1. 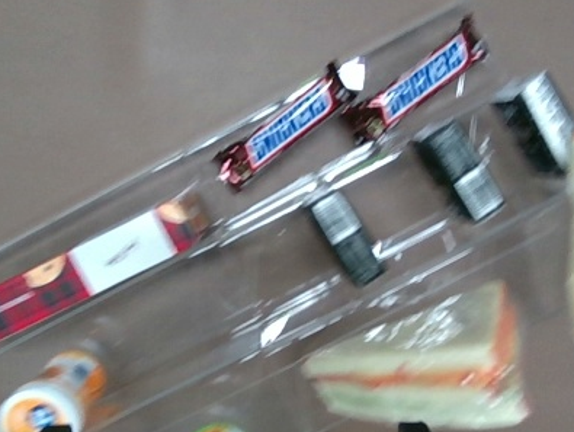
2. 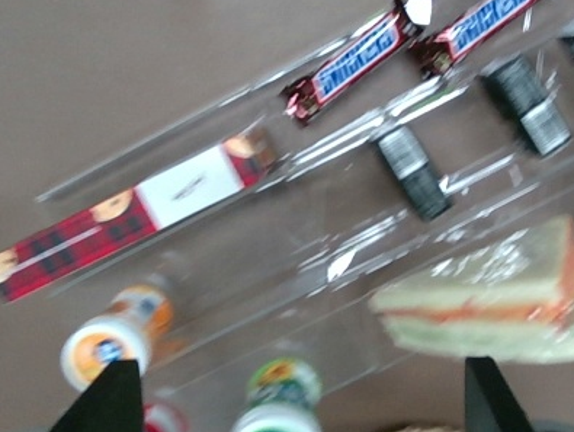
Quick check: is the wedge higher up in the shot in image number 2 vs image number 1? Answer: Yes.
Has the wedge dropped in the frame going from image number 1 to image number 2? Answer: No.
